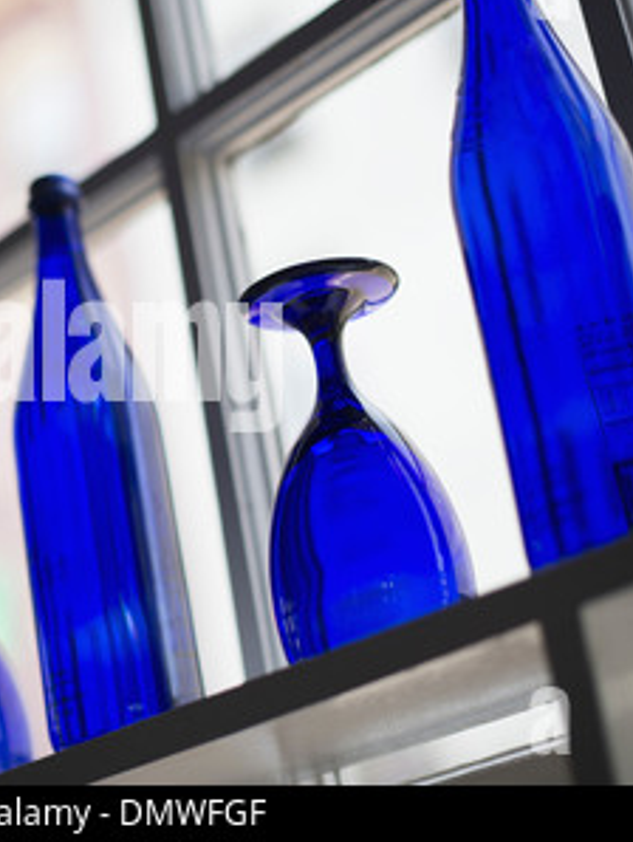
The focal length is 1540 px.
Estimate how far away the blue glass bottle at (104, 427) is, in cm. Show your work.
Edge pixels: (54, 174), (126, 726)
Actual span ~ 37.1 cm
Span in the image = sqrt((126 - 54)**2 + (726 - 174)**2) = 557 px
Distance from the camera = focal length * actual span / span in the image = 1540 * 37.1 / 557 = 102.6 cm
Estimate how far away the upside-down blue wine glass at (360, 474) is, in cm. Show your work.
Edge pixels: (294, 264), (386, 630)
Actual span ~ 21.3 cm
Span in the image = sqrt((386 - 294)**2 + (630 - 264)**2) = 377 px
Distance from the camera = focal length * actual span / span in the image = 1540 * 21.3 / 377 = 87.0 cm
